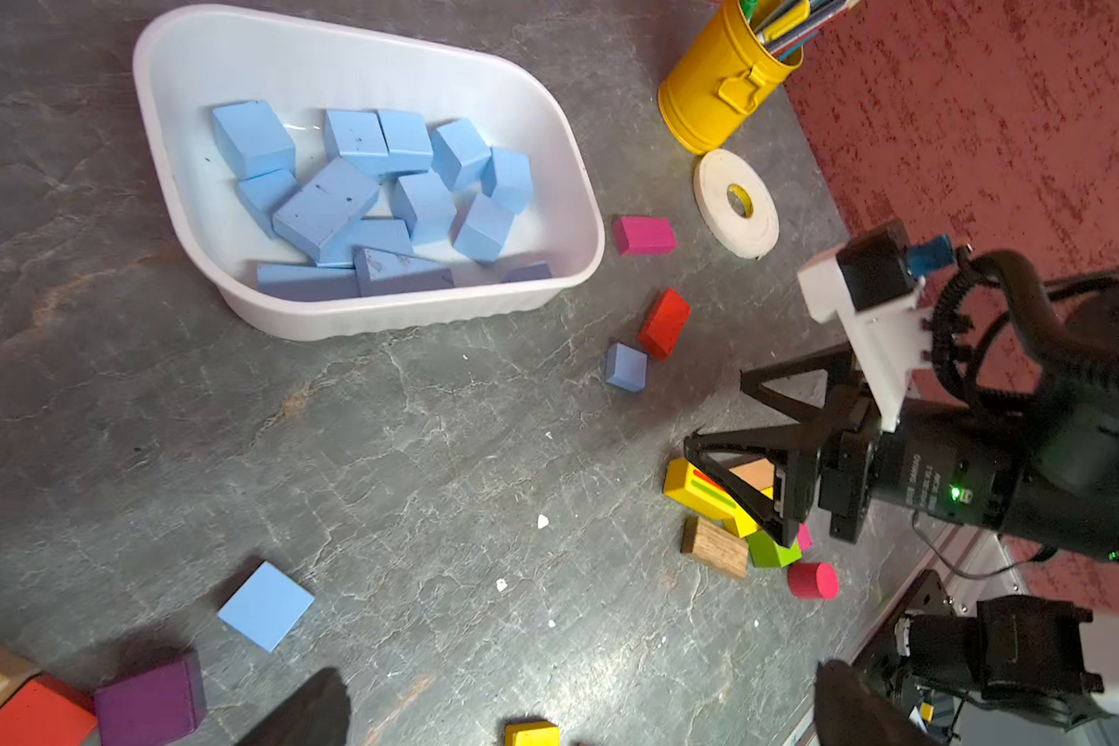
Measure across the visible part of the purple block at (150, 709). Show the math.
True size ≈ 2.9 cm
Edges: (136, 675), (165, 744)
Apparent size = √((165 − 136)² + (744 − 675)²) = 75 px
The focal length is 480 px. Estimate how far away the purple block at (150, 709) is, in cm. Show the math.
Distance = focal length × true size ÷ apparent size = 480 × 2.9 ÷ 75 = 18.6 cm
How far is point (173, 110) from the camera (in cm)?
24.3
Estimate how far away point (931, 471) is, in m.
0.240
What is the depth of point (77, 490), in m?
0.221
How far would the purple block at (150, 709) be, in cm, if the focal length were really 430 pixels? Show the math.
Distance = focal length × true size ÷ apparent size = 430 × 2.9 ÷ 75 = 16.6 cm
